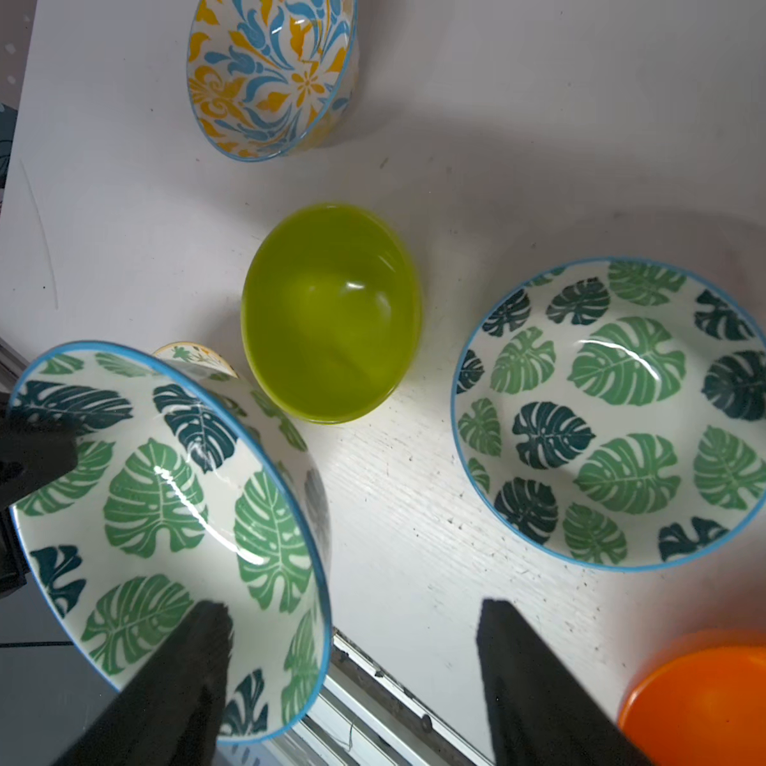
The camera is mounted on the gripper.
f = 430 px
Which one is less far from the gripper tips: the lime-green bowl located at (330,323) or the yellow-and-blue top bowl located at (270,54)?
lime-green bowl
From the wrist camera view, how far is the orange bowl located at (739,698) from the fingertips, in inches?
8.4
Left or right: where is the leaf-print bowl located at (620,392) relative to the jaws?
right
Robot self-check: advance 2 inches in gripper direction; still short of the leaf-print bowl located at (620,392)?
Yep
